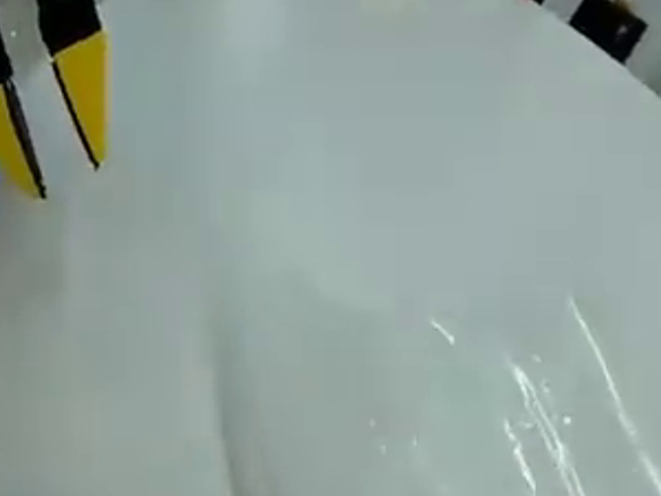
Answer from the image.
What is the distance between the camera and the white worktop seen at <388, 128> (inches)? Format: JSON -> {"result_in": 13.4}
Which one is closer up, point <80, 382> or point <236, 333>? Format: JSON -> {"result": "point <80, 382>"}
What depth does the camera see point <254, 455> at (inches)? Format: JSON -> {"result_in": 6.1}
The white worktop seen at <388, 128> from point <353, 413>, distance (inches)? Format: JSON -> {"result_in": 9.0}
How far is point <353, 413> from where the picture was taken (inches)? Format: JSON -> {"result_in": 6.9}
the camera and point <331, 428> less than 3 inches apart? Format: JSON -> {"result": false}
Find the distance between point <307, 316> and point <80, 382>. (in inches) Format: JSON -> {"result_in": 4.0}
